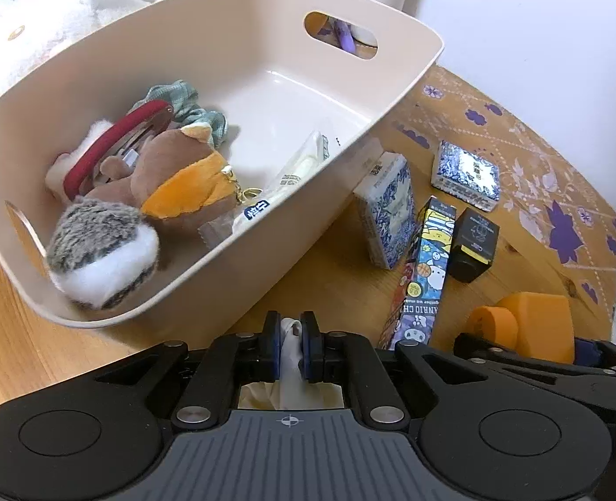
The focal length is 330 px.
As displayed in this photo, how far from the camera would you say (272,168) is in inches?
10.16

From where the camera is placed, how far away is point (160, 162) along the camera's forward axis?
0.173 metres

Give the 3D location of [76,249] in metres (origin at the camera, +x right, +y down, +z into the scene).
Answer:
(-0.100, 0.000, 0.116)

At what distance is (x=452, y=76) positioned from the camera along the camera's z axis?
0.381m

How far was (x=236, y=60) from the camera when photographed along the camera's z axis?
0.936ft

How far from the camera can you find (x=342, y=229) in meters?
0.239

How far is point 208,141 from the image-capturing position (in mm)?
191

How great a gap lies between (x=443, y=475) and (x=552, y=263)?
0.298m

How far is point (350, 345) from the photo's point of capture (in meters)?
0.096

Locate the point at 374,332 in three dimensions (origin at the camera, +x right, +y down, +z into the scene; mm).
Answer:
(44, 53, 206)

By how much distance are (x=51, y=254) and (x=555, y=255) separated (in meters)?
0.391

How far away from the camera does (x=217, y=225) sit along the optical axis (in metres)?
0.193

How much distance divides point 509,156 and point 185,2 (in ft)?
1.195

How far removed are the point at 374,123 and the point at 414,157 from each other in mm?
184

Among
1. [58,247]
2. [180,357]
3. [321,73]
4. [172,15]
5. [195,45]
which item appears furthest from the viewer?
[321,73]

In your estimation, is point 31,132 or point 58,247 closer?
point 58,247

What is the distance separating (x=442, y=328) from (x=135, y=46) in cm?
31.1

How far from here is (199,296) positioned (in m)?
0.105

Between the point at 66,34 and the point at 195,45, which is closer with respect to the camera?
the point at 66,34

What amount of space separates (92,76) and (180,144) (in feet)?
0.337

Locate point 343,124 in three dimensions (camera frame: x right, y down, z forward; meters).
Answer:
(0.034, -0.117, 0.289)

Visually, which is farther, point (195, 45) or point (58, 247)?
point (195, 45)

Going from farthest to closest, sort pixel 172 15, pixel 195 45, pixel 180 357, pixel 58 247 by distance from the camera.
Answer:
pixel 195 45 → pixel 172 15 → pixel 58 247 → pixel 180 357
